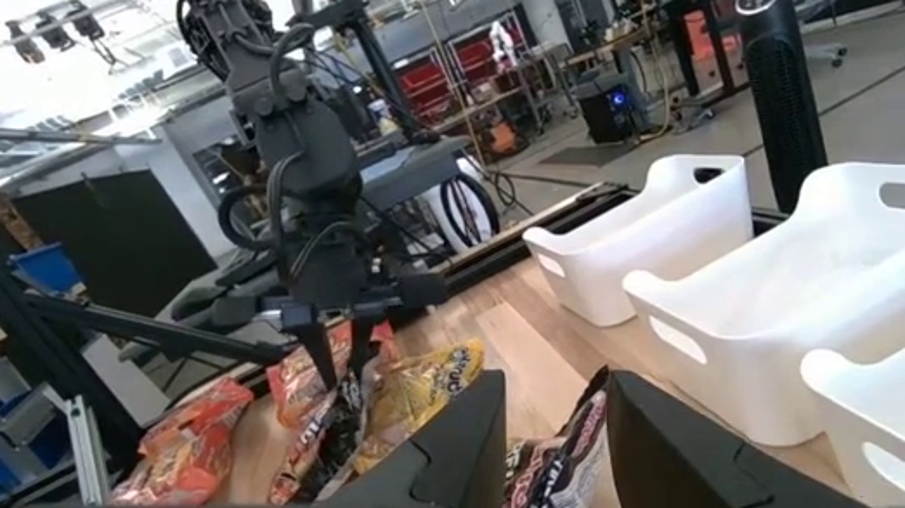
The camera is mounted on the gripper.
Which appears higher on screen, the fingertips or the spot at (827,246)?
the spot at (827,246)
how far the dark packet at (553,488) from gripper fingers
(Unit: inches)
7.6 in
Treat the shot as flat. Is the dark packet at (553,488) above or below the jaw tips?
below
